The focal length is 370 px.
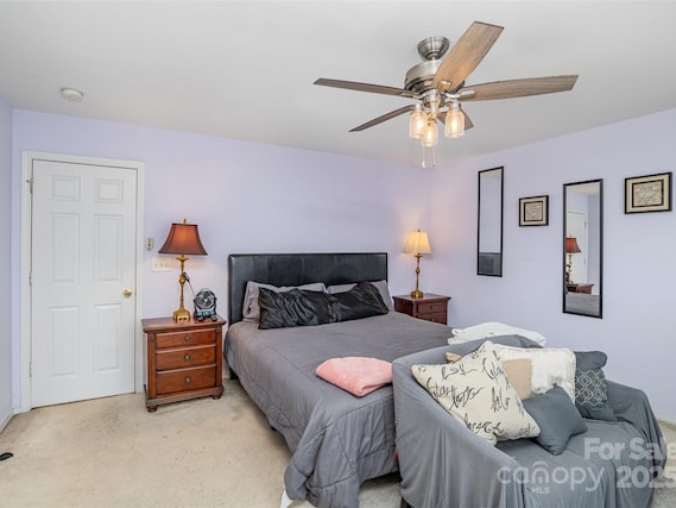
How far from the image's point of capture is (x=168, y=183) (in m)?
3.41

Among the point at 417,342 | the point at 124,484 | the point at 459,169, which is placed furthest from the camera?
the point at 459,169

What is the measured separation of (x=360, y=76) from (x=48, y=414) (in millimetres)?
3433

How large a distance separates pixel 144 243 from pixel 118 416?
1.45m

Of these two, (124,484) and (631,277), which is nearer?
(124,484)

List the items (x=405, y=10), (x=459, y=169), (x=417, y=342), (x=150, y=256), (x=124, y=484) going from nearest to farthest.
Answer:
(x=405, y=10), (x=124, y=484), (x=417, y=342), (x=150, y=256), (x=459, y=169)

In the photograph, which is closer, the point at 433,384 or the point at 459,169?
the point at 433,384

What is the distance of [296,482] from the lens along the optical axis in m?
1.80

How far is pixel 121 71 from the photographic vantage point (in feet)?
7.44

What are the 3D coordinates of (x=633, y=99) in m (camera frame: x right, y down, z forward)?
(2.11, -1.11, 2.72)

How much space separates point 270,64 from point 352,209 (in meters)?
2.43

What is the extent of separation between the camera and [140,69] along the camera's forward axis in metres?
2.24

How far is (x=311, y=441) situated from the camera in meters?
1.80

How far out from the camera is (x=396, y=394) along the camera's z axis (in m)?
1.88

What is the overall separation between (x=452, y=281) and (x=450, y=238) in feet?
1.79

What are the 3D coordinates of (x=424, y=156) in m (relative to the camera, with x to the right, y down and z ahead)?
(1.00, -1.13, 4.33)

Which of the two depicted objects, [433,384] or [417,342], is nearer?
[433,384]

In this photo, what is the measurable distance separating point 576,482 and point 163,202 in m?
3.47

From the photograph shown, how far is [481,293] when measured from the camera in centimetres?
439

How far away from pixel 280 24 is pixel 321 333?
219cm

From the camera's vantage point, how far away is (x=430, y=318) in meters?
4.59

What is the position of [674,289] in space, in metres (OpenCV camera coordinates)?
(2.59, 0.28, 2.95)

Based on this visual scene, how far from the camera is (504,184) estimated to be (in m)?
4.15
